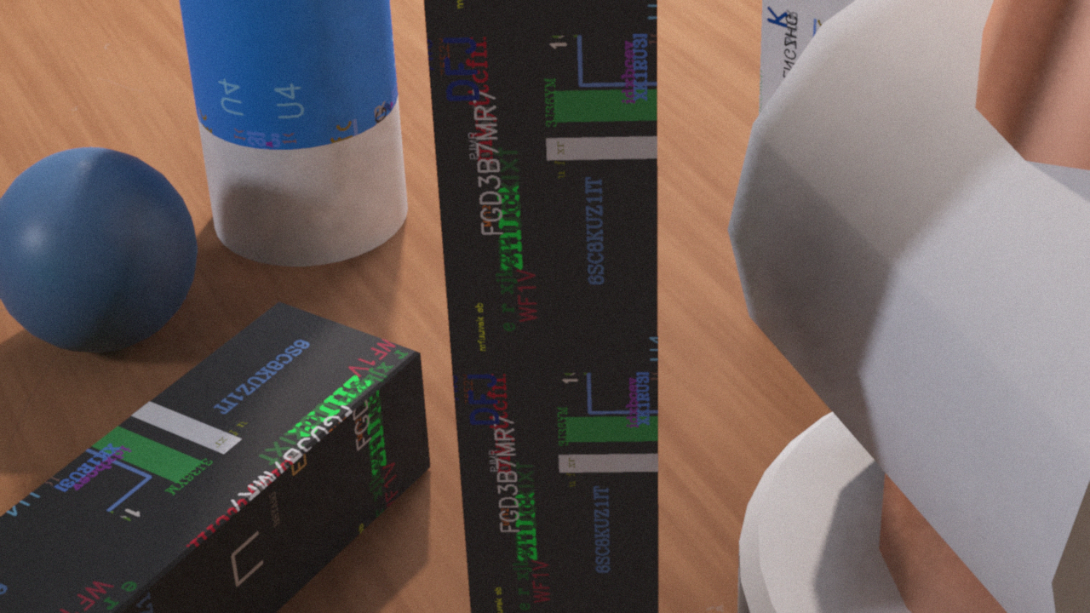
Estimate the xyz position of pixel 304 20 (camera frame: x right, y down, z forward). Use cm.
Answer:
(-6.6, -7.9, 53.3)

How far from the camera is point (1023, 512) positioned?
320 mm

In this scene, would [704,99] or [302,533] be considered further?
[704,99]

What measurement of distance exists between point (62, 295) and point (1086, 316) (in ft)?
0.956

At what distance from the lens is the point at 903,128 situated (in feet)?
1.180

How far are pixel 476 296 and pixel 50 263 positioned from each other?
20.0cm

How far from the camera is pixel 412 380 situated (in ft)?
1.561

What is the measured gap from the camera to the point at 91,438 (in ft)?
1.679

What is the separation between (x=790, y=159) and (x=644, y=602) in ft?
0.305

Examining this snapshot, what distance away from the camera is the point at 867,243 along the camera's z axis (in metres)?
0.358

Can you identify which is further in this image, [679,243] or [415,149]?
[415,149]

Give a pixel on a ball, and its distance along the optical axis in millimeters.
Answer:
[94,249], 508 millimeters

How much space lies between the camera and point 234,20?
0.534 metres

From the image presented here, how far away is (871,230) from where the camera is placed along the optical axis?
357 mm

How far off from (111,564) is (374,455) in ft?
0.258

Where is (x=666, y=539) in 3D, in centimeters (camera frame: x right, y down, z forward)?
(3.0, 5.7, 47.1)

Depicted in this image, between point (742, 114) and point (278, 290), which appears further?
point (742, 114)

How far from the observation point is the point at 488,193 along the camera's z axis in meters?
0.334
